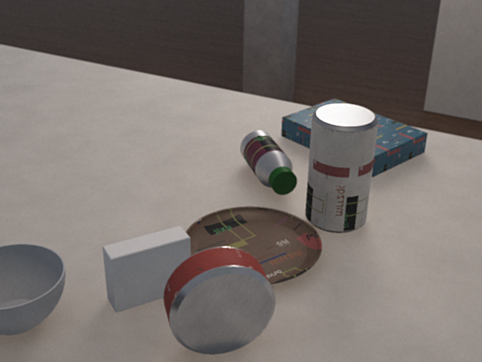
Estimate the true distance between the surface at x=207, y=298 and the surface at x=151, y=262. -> roughly 9.1 centimetres
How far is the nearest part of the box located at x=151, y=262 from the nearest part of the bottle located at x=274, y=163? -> roughly 17.0 centimetres
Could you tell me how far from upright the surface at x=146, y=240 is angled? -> roughly 90°
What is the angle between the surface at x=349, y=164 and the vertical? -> roughly 0°
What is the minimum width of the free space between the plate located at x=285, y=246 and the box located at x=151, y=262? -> roughly 1.2 centimetres
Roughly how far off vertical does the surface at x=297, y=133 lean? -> roughly 0°
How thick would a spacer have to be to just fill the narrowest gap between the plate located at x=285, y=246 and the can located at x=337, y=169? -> roughly 0.9 centimetres
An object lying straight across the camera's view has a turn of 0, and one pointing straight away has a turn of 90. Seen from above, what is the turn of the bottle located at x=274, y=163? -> roughly 73°
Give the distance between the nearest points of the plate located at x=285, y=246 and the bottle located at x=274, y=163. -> roughly 3.2 centimetres
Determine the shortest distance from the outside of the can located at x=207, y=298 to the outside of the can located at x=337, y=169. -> roughly 15.9 centimetres
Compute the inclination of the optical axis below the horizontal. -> roughly 28°
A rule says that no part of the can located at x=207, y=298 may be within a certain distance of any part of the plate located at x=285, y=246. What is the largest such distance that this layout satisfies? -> roughly 4.2 centimetres
